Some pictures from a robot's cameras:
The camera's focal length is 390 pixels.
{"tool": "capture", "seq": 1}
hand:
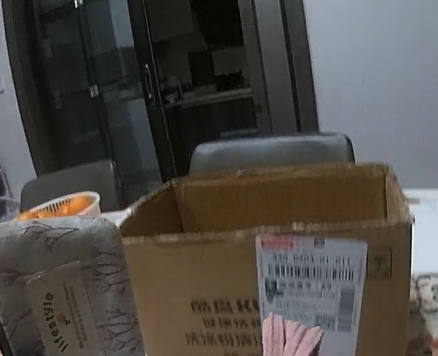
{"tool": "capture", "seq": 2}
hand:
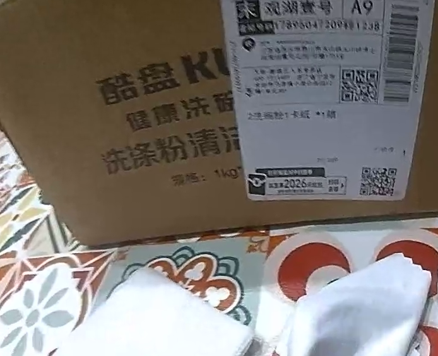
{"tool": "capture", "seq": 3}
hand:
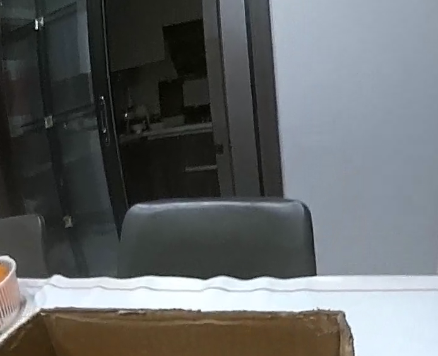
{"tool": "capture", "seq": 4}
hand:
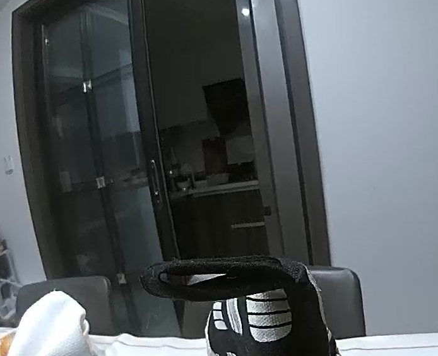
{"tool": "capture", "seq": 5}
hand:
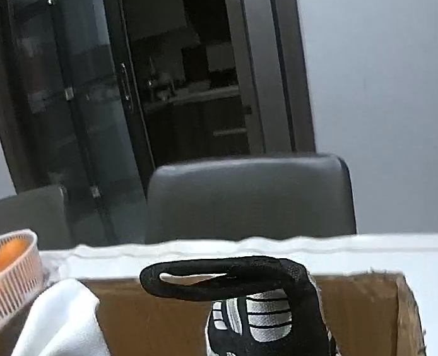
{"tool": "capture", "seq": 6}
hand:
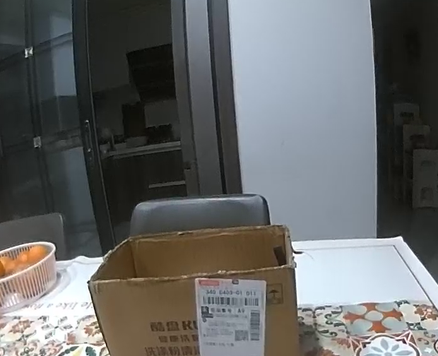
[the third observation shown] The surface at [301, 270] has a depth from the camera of 581 millimeters.
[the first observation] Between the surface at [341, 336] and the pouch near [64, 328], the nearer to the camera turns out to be the pouch near [64, 328].
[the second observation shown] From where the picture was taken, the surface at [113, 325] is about 169 millimeters away.
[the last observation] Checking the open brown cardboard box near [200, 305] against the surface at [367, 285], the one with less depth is the open brown cardboard box near [200, 305].
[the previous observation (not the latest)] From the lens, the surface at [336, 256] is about 485 millimeters away.
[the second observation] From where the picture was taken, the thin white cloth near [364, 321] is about 126 millimeters away.
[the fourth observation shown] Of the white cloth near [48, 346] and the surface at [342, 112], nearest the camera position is the white cloth near [48, 346].
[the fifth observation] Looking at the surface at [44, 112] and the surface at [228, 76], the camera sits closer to the surface at [44, 112].
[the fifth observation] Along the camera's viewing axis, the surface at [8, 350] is 199 millimeters out.
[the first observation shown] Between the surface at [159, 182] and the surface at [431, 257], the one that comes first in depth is the surface at [431, 257].
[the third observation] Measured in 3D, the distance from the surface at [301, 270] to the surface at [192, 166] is 2962 millimeters.
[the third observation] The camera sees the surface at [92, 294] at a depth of 621 millimeters.
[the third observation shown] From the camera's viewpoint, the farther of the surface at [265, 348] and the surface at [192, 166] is the surface at [192, 166].
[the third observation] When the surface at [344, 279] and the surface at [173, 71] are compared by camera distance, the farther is the surface at [173, 71].
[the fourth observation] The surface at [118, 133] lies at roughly 1849 millimeters from the camera.
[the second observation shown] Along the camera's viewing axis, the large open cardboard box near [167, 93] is 155 millimeters out.
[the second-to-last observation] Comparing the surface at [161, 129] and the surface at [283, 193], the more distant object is the surface at [161, 129].
